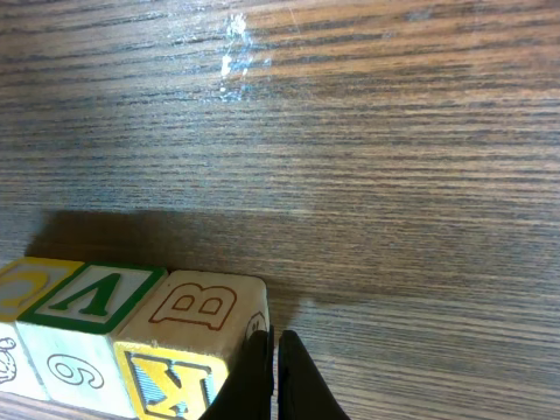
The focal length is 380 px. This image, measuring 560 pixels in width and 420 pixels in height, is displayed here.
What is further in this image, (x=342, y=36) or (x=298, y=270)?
(x=298, y=270)

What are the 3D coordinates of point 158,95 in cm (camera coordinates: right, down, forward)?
(-3.0, -2.8, 9.1)

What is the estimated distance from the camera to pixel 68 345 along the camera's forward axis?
9.4cm

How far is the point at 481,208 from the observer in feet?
0.273

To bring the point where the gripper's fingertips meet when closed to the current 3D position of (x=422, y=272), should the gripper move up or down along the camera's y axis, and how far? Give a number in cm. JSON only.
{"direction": "up", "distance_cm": 1.9}

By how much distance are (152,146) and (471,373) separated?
0.105 meters

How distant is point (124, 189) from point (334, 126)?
0.061 metres

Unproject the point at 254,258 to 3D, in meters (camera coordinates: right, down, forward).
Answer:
(-0.007, 0.013, 0.105)

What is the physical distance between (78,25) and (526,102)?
100 mm

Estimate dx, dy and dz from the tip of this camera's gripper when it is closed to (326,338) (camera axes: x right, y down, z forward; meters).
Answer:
(0.015, 0.003, 0.016)

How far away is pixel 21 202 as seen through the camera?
119 mm

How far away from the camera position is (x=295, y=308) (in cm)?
10.8

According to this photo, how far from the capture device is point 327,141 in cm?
8.6

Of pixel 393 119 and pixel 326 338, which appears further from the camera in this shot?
pixel 326 338

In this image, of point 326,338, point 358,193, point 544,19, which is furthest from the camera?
point 326,338

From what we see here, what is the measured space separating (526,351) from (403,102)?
0.233ft

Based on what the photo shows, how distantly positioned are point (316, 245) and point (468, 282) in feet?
0.123

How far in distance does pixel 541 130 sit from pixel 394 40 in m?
0.034

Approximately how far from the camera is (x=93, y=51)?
0.297 ft

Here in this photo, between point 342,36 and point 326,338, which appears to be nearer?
point 342,36

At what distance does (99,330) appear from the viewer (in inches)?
3.57

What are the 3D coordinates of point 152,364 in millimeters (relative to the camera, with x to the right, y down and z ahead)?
(-30, 36, 88)

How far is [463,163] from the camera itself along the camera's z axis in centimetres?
8.0

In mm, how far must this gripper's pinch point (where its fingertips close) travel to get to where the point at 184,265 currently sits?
37

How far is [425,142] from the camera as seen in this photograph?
8.0 cm

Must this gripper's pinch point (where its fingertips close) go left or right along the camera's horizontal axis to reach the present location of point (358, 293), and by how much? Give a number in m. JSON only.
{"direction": "right", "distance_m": 0.022}

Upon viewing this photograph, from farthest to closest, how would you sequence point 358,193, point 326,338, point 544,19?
point 326,338 → point 358,193 → point 544,19
